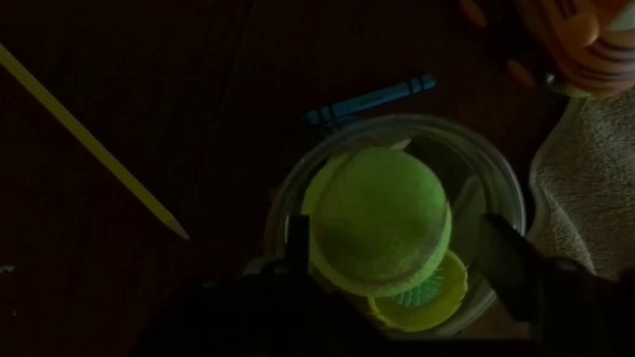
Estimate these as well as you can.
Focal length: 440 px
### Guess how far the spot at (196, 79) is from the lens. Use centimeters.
24.2 centimeters

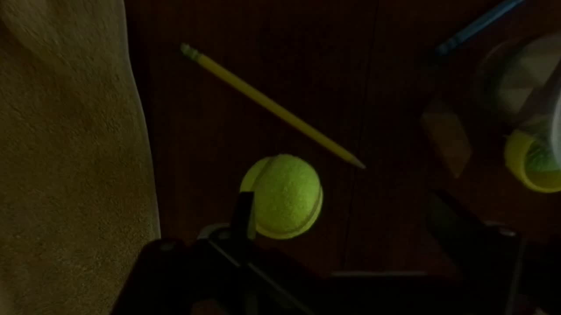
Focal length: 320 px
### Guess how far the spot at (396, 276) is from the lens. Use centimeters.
9.6 centimeters

